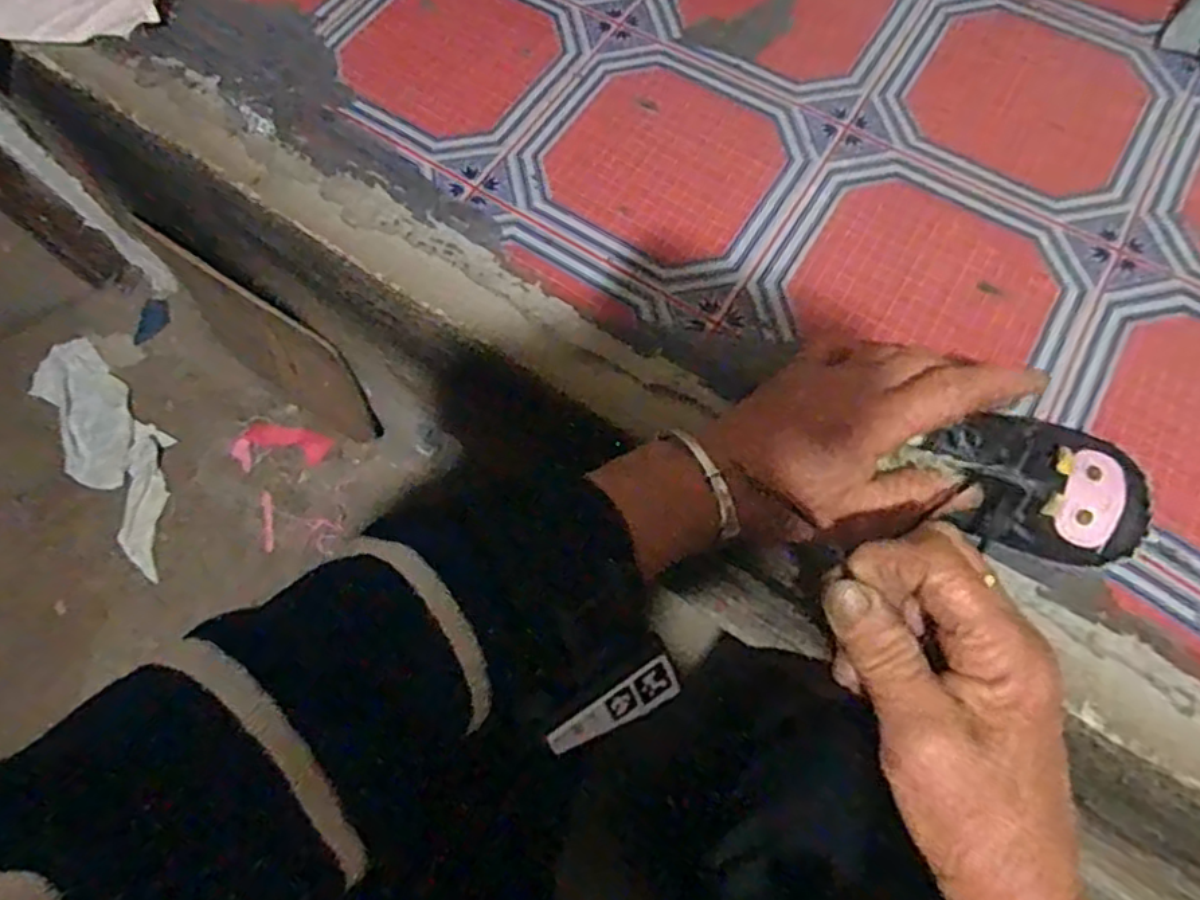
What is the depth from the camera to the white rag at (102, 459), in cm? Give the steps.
Edges: (29, 392), (159, 575)
True span across the view ~ 29.6 cm
Span in pixels = sqrt((159 - 29)**2 + (575 - 392)**2) = 224 px
Focal length ~ 790 px
Depth = focal length * true span / span in pixels = 790 * 29.6 / 224 = 104.4 cm
